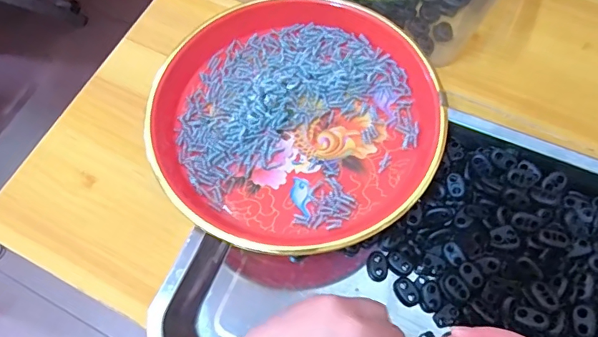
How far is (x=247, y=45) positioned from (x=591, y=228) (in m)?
0.31

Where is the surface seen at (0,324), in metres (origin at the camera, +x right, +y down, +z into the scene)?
(-0.552, 0.288, 0.835)

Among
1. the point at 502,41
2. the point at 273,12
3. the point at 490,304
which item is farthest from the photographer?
the point at 502,41

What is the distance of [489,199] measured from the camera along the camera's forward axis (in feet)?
1.17

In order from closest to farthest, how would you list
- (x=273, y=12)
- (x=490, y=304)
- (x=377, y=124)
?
(x=490, y=304)
(x=377, y=124)
(x=273, y=12)

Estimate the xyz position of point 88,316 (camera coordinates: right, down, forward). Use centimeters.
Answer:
(-37.0, 26.0, 79.6)

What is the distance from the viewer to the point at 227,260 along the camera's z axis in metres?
0.36

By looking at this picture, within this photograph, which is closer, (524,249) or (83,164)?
(524,249)

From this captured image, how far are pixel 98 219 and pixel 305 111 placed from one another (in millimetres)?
199

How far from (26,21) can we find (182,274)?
96.0 cm

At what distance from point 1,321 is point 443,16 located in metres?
0.90

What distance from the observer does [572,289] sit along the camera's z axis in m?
0.32

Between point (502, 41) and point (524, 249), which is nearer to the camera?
point (524, 249)

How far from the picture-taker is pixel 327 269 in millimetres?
365

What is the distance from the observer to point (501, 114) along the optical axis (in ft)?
1.41

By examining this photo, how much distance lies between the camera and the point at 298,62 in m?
0.39

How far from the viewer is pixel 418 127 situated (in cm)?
36.1

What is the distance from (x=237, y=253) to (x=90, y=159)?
160mm

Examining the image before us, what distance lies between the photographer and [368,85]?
38.0 cm

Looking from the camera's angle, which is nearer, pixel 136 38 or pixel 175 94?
pixel 175 94

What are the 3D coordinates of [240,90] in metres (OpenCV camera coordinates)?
(-0.049, -0.065, 0.376)

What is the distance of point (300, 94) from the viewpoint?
37.6 cm
